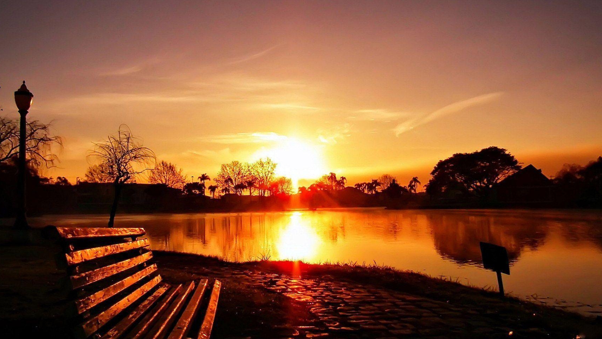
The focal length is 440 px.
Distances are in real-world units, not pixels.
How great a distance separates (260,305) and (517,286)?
7.85 meters

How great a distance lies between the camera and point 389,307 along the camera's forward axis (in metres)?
7.45

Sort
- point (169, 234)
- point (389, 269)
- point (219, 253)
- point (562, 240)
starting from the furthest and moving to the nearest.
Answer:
point (169, 234)
point (562, 240)
point (219, 253)
point (389, 269)

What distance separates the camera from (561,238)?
24.9 m

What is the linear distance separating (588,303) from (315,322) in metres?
7.08

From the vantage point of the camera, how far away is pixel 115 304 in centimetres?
427

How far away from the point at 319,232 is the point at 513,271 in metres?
18.7

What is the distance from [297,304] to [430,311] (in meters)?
2.19

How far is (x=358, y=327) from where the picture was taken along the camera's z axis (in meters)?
6.16

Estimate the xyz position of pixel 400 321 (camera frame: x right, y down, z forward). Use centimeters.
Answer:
(146, 224, 653)

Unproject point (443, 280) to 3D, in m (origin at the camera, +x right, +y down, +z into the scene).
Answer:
(3.52, 2.74, 10.98)

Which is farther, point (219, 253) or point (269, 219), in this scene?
point (269, 219)

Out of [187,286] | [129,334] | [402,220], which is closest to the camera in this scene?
[129,334]

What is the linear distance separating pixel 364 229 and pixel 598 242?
15142 mm

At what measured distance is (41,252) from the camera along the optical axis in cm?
1245

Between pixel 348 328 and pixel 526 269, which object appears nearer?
pixel 348 328

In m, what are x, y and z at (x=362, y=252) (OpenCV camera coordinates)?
(2.73, 3.67, 19.53)

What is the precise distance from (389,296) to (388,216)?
165 feet

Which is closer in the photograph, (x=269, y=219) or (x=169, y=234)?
(x=169, y=234)

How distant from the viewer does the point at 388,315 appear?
6.87m

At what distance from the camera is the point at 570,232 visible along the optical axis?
28.8m

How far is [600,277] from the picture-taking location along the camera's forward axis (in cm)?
1331

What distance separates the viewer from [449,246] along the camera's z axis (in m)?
21.2
